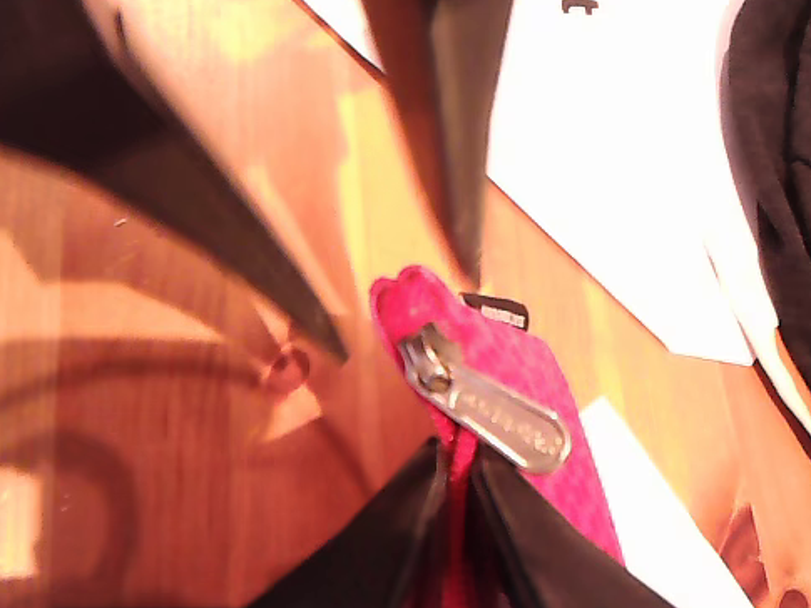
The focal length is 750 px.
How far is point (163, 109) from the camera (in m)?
0.103
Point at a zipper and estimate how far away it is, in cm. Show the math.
Pixel: (525, 431)
Opposite edges: (402, 341), (564, 459)
Size in pixels = √((564 − 402)² + (459 − 341)²) = 200 px
Physical size ≈ 3.2 cm
Distance from the camera = focal length × physical size / size in pixels = 750 × 3.2 / 200 = 12.0 cm
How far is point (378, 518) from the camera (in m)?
0.099
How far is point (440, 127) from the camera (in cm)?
12.8
